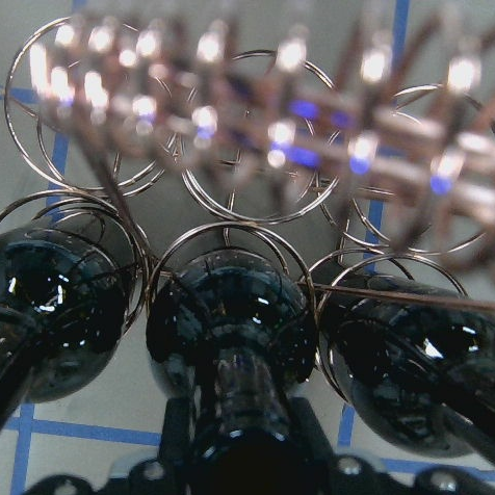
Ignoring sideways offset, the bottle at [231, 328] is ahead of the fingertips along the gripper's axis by 1.8 centimeters.
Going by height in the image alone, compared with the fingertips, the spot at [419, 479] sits lower.
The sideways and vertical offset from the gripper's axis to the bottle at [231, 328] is 0.1 centimeters left and 2.9 centimeters up.
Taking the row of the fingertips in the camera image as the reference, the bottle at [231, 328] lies above it.
